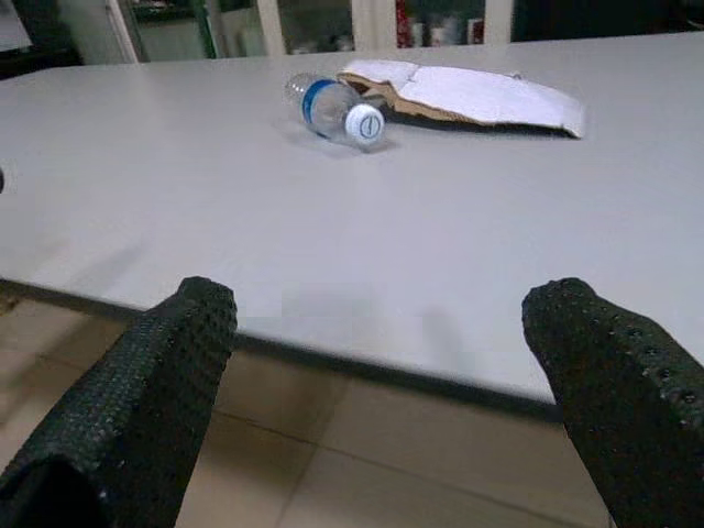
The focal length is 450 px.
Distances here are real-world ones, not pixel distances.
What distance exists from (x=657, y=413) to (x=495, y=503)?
86.7cm

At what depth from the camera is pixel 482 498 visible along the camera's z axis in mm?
798

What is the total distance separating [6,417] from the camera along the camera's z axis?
1061mm

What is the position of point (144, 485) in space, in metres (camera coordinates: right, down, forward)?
(-0.029, 0.032, 0.062)

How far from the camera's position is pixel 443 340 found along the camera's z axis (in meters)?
0.189

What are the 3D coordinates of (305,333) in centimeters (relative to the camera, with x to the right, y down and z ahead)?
(-2.2, 3.4, 20.4)

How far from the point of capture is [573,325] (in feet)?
0.272

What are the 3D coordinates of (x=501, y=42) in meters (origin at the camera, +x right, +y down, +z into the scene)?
(0.362, -0.525, 1.078)

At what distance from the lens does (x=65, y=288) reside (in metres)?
0.257

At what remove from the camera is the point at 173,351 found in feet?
0.233

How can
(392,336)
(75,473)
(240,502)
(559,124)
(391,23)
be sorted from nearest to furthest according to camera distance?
1. (75,473)
2. (392,336)
3. (559,124)
4. (240,502)
5. (391,23)

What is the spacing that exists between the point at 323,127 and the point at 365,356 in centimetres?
26.6

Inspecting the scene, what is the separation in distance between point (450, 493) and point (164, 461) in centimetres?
86.9

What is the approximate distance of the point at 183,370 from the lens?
7.4 centimetres

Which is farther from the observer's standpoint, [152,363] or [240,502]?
[240,502]

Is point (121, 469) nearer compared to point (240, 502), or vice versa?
point (121, 469)

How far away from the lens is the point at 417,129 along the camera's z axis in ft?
1.311

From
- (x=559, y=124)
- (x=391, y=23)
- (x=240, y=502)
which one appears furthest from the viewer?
(x=391, y=23)

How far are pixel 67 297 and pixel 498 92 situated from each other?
375 millimetres

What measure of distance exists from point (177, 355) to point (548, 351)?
72 millimetres

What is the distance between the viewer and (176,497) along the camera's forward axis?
0.070 m

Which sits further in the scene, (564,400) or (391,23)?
(391,23)

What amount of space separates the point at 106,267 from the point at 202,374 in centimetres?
22.6
